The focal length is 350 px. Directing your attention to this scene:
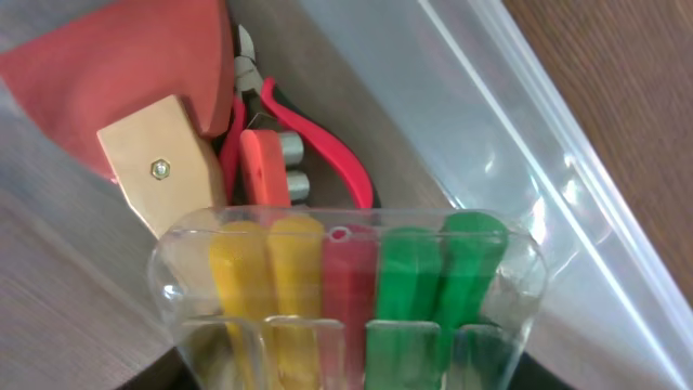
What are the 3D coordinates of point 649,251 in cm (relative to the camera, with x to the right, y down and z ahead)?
(18.6, 3.5, 21.1)

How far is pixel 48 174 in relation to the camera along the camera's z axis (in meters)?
0.163

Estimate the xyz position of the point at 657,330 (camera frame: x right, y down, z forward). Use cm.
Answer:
(20.2, 8.8, 22.3)

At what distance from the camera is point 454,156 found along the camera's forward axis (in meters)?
0.184

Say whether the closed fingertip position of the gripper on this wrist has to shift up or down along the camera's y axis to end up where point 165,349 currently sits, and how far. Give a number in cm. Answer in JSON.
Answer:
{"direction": "down", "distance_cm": 4.8}

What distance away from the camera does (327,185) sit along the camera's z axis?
180 millimetres

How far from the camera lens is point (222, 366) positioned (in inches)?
2.80

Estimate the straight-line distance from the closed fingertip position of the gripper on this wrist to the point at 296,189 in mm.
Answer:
70

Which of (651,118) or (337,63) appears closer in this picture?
(337,63)

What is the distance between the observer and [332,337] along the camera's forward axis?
68 millimetres

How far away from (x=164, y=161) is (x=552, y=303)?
22.3cm

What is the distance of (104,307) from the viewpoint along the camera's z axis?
17.8 cm

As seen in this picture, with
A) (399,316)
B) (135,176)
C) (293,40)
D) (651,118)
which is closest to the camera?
(399,316)

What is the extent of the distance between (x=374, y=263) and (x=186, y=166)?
9.9cm

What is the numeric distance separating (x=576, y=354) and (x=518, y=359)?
20.6 centimetres

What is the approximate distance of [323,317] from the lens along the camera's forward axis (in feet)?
0.219

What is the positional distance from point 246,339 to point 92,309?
0.513 ft

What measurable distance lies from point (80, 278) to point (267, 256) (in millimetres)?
163

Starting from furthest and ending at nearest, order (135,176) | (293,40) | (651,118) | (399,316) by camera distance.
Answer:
(651,118) > (293,40) > (135,176) > (399,316)

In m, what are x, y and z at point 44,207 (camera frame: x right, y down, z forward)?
(-0.142, 0.007, 0.165)

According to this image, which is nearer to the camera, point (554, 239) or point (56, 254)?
point (56, 254)

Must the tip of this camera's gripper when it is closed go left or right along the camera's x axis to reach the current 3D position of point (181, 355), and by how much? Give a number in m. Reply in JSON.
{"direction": "left", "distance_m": 0.030}

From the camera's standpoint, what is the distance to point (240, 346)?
6.9cm

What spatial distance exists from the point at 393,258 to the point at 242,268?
0.028m

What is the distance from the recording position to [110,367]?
0.184 metres

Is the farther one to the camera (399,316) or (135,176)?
(135,176)

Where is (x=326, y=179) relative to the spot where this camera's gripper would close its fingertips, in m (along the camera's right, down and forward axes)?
(-0.008, -0.042, 0.084)
